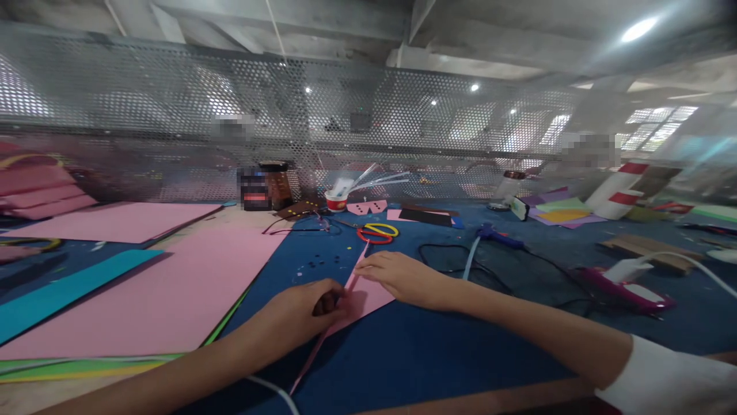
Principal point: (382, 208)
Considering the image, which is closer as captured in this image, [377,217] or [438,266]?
[438,266]

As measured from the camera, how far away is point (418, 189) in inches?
33.59

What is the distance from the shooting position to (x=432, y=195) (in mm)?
805

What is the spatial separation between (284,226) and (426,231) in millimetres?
382

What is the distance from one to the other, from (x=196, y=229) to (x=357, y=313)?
497 millimetres

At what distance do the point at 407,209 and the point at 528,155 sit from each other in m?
0.49

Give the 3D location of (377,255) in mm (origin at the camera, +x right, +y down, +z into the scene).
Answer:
(-8, 106, 306)

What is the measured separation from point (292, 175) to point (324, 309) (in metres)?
0.49

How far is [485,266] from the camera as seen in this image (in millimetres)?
379

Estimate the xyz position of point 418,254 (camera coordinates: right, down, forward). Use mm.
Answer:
(81, 137, 407)

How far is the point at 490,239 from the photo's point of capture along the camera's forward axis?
0.48 m

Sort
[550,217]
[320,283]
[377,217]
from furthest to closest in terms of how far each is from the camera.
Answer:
[550,217] → [377,217] → [320,283]

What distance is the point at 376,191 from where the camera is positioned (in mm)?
777

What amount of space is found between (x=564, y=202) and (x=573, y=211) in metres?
0.09

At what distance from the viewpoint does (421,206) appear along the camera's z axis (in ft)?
2.20

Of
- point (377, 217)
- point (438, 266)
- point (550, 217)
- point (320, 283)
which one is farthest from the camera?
point (550, 217)

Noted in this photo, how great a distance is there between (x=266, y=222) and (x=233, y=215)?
0.13 m

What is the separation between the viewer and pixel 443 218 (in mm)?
591

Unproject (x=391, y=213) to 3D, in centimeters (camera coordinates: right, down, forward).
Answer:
(3.1, 2.2, 59.9)

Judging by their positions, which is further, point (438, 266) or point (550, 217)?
point (550, 217)

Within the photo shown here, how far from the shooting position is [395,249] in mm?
415

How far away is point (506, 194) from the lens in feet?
2.36

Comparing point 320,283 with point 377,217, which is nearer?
point 320,283
